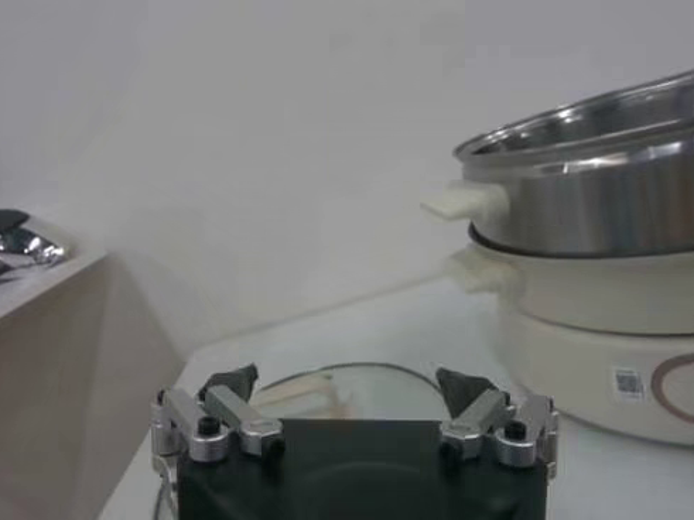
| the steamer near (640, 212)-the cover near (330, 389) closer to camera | the steamer |
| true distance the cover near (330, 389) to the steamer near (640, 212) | 26.8 cm |
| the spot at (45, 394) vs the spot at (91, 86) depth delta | 13.7 cm |
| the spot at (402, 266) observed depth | 74.6 cm |
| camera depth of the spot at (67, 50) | 63.4 cm |
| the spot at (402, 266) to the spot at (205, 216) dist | 31.7 cm |
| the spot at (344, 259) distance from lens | 73.9 cm |
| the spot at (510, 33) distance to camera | 65.8 cm |
